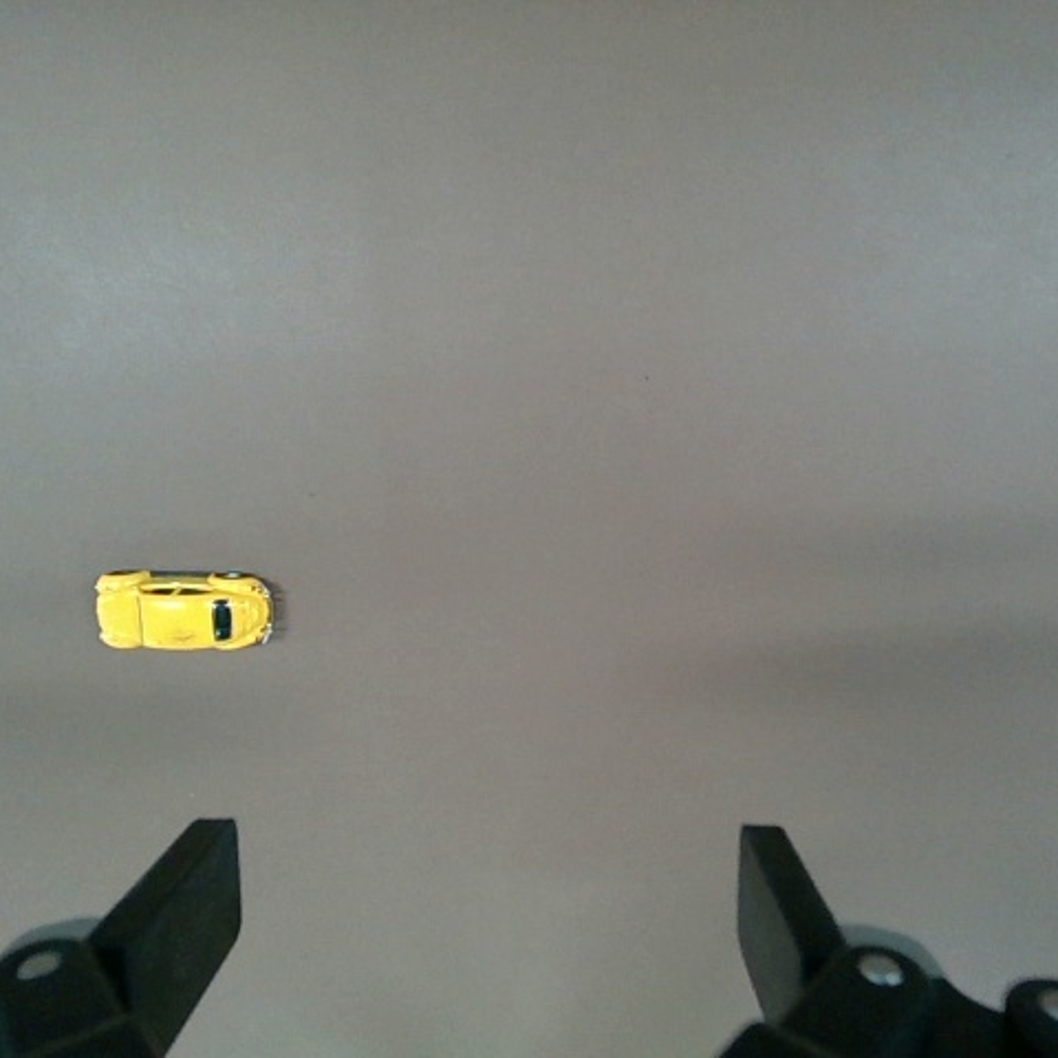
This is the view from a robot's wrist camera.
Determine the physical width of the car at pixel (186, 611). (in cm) It measures about 4.7 centimetres.
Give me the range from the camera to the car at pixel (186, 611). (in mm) Around 502 millimetres.
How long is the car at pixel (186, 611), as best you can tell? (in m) Around 0.104 metres, longest side.
